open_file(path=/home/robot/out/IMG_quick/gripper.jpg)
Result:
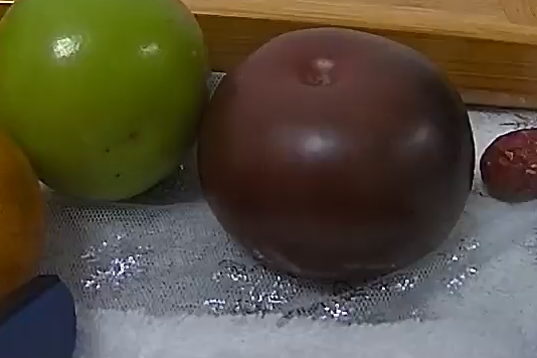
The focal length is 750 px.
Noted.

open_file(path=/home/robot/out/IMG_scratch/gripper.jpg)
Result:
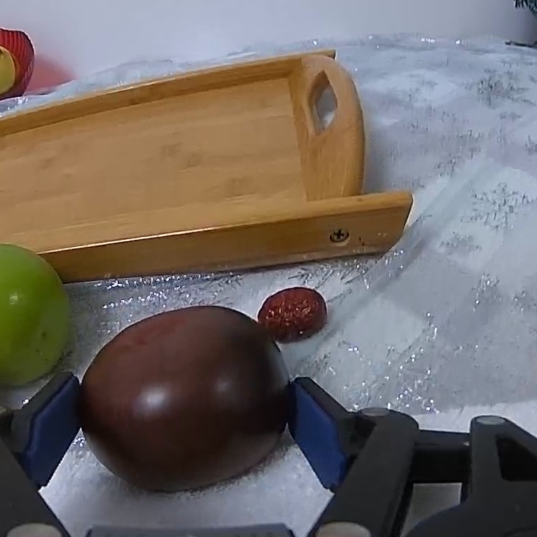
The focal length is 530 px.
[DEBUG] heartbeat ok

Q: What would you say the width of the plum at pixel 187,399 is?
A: 5.4 cm
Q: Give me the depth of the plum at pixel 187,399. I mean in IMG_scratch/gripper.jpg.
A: 11.8 cm
